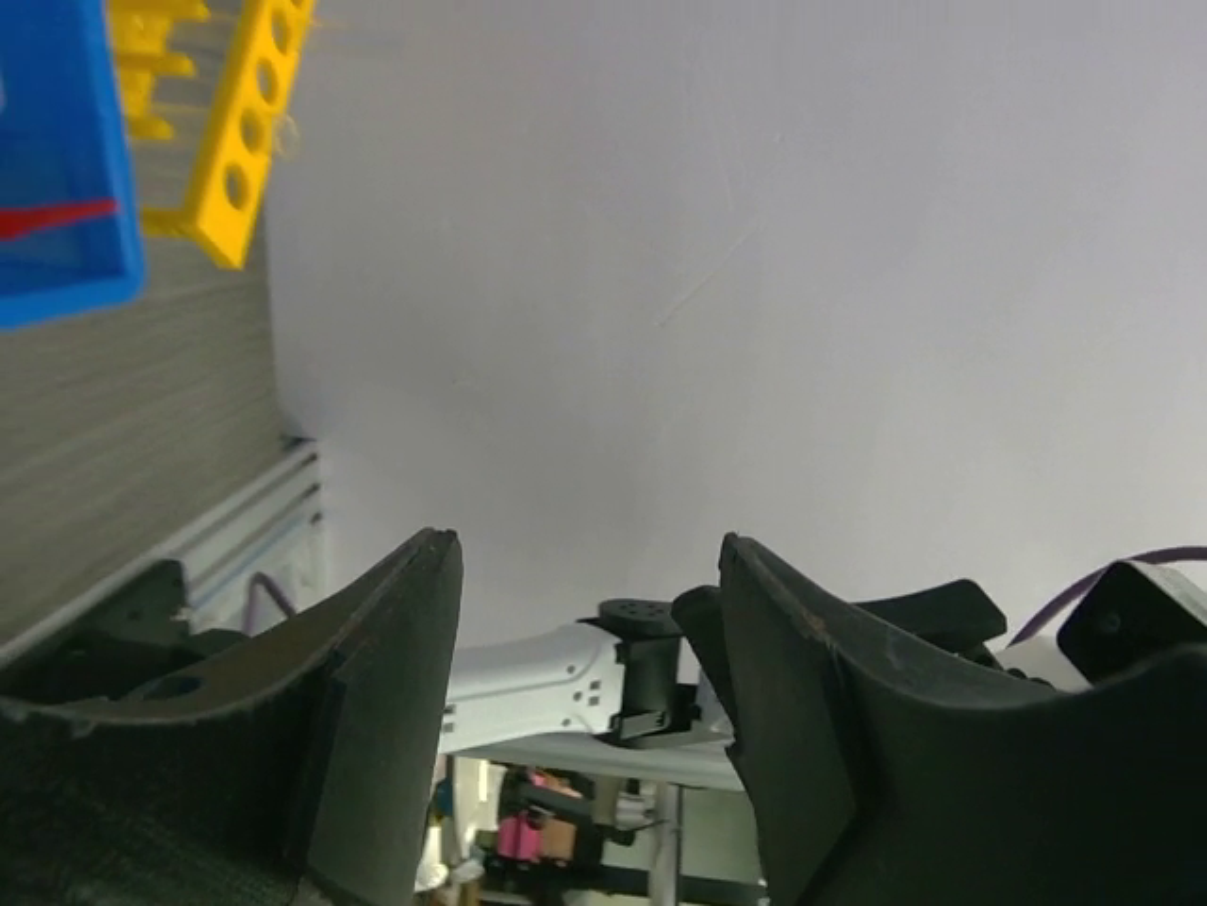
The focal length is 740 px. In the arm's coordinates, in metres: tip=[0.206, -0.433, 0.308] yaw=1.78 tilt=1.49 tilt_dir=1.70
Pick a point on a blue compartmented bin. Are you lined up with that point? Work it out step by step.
Blue compartmented bin: at (65, 151)
Where the gripper would land if it went straight down: left of the image
Gap right in the image ≈ 0.174 m
Gap up in the image ≈ -0.034 m
Image right, in the arm's axes = (cos(yaw), sin(yaw)) = (cos(1.78), sin(1.78)) = (-0.208, 0.978)
Image up, in the arm's axes = (-sin(yaw), cos(yaw)) = (-0.978, -0.208)
Move = gap right × image right + gap up × image up = 0.174 × (-0.208, 0.978) + (-0.034) × (-0.978, -0.208) = (-0.003, 0.177) m
Target = tip + move = (0.206, -0.433) + (-0.003, 0.177) = (0.203, -0.256) m
Length of the move = √((-0.003)² + 0.177²) = 0.177 m
Lined up (within 0.02 m)? 0.177 ≥ 0.02, so no
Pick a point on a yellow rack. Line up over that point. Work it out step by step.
Yellow rack: at (232, 165)
Where the gripper would land if it went straight down: left of the image
Gap right in the image ≈ 0.237 m
Gap up in the image ≈ -0.079 m
Image right, in the arm's axes = (cos(yaw), sin(yaw)) = (cos(1.78), sin(1.78)) = (-0.208, 0.978)
Image up, in the arm's axes = (-sin(yaw), cos(yaw)) = (-0.978, -0.208)
Move = gap right × image right + gap up × image up = 0.237 × (-0.208, 0.978) + (-0.079) × (-0.978, -0.208) = (0.028, 0.248) m
Target = tip + move = (0.206, -0.433) + (0.028, 0.248) = (0.234, -0.185) m
Length of the move = √(0.028² + 0.248²) = 0.250 m
Lined up before moving (within 0.02 m)? 0.250 ≥ 0.02, so no
